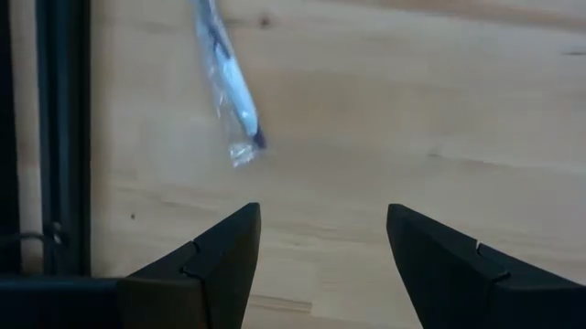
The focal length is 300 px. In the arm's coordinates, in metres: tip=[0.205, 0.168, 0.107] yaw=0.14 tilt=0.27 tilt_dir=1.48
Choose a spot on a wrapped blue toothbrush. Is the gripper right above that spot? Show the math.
Wrapped blue toothbrush: pixel (227, 81)
Spot straight below the gripper: (301, 182)
Gap right in the picture: about -0.049 m
Gap up in the picture: about 0.068 m
Picture right, in the arm's axes = (cos(yaw), sin(yaw)) = (cos(0.14), sin(0.14)) = (0.990, 0.140)
Picture up, in the arm's axes = (-sin(yaw), cos(yaw)) = (-0.140, 0.990)
Move = gap right * picture right + gap up * picture up = -0.049 * (0.990, 0.140) + 0.068 * (-0.140, 0.990) = (-0.058, 0.060) m
Target = tip + move = (0.205, 0.168) + (-0.058, 0.060) = (0.147, 0.228) m
Distance to move = sqrt((-0.058)^2 + 0.060^2) = 0.083 m
Lined up (within 0.02 m)? 0.083 >= 0.02, so no
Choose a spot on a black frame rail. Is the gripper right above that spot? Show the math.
Black frame rail: pixel (62, 137)
Spot straight below the gripper: (301, 182)
Gap right in the picture: about -0.160 m
Gap up in the picture: about 0.032 m
Picture right, in the arm's axes = (cos(yaw), sin(yaw)) = (cos(0.14), sin(0.14)) = (0.990, 0.140)
Picture up, in the arm's axes = (-sin(yaw), cos(yaw)) = (-0.140, 0.990)
Move = gap right * picture right + gap up * picture up = -0.160 * (0.990, 0.140) + 0.032 * (-0.140, 0.990) = (-0.163, 0.009) m
Target = tip + move = (0.205, 0.168) + (-0.163, 0.009) = (0.042, 0.177) m
Distance to move = sqrt((-0.163)^2 + 0.009^2) = 0.163 m
Lined up (within 0.02 m)? 0.163 >= 0.02, so no
